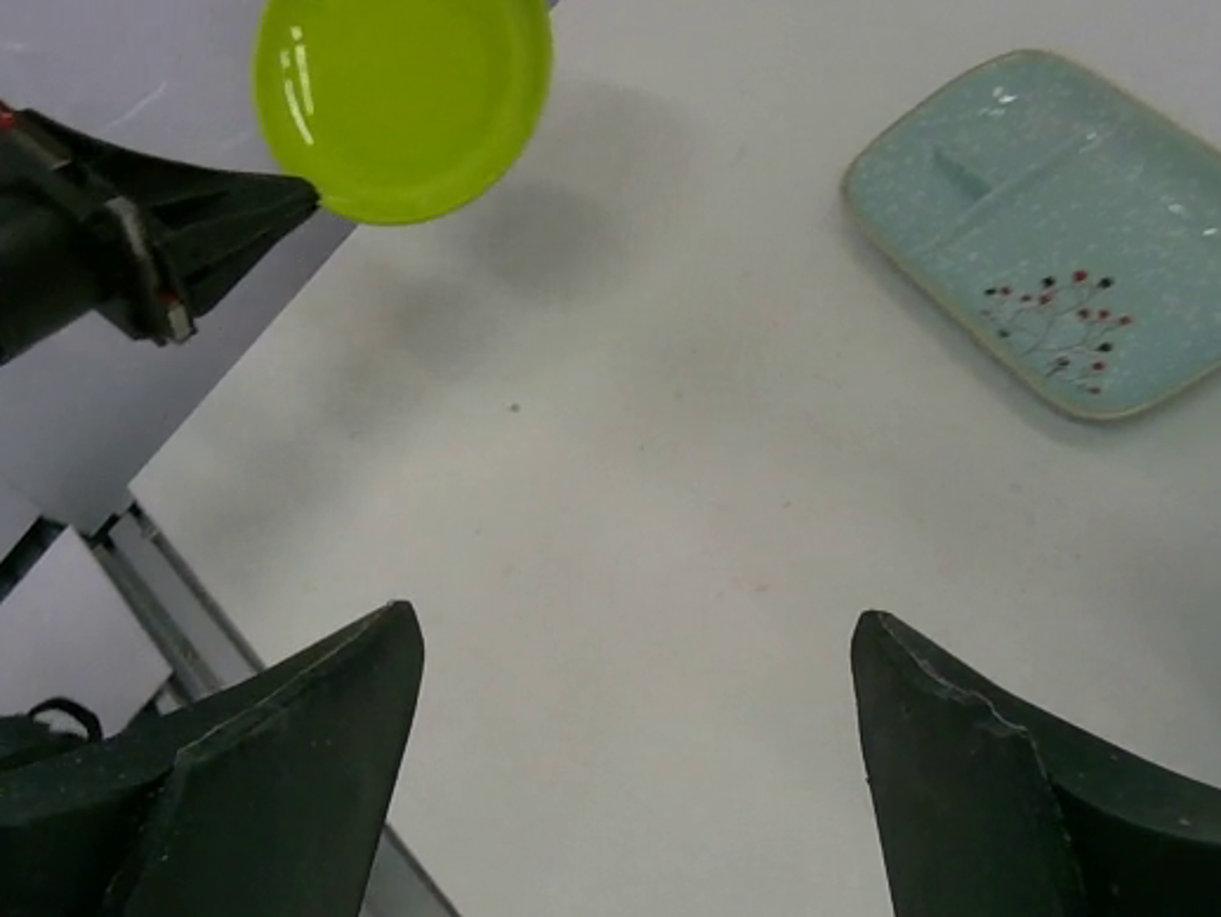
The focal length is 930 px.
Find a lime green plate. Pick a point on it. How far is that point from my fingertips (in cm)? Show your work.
Where the fingertips would meet: at (633, 633), depth ≈ 14.9 cm
Lime green plate: at (401, 62), depth ≈ 44.9 cm
Forward = object depth − fingertip depth = 44.9 − 14.9 = 30.0 cm
Right of the fingertips ≈ -12.6 cm
Down from the fingertips ≈ -24.6 cm
Straight-line distance = √(forward² + right² + down²) = √(30.0² + (-12.6)² + (-24.6)²) = 40.8 cm
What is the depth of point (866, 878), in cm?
36.1
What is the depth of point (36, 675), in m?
0.608
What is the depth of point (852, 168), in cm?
48.6
